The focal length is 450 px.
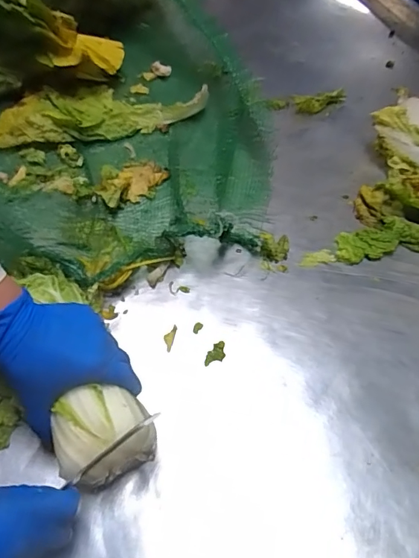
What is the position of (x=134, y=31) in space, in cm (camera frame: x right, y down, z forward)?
(-15.9, -53.5, 92.6)

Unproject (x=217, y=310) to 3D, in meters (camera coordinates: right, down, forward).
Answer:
(0.011, 0.038, 0.585)

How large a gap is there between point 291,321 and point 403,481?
8.19 inches

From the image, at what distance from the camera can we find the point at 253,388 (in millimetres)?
536

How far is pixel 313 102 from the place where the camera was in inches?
31.05

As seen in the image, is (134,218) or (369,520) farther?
(134,218)

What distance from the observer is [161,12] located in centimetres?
96.3

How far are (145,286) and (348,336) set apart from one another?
0.878ft

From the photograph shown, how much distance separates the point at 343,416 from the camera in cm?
51.3

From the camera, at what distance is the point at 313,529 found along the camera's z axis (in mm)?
457

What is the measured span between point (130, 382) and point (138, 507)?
4.90 inches

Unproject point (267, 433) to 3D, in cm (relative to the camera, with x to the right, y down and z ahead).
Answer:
(6.5, 17.0, 51.2)

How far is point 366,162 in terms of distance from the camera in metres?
0.723

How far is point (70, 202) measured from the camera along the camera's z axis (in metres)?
0.670

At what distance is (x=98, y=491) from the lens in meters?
0.468

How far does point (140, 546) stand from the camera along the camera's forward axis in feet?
1.478

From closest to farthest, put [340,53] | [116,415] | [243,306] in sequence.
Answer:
1. [116,415]
2. [243,306]
3. [340,53]

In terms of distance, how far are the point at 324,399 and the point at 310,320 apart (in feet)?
0.334

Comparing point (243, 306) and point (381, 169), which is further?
point (381, 169)

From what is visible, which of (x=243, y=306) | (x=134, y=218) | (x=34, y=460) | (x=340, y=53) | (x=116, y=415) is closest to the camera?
(x=116, y=415)

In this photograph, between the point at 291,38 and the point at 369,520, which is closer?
the point at 369,520

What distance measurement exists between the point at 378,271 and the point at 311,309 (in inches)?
4.54

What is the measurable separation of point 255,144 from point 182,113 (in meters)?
0.143
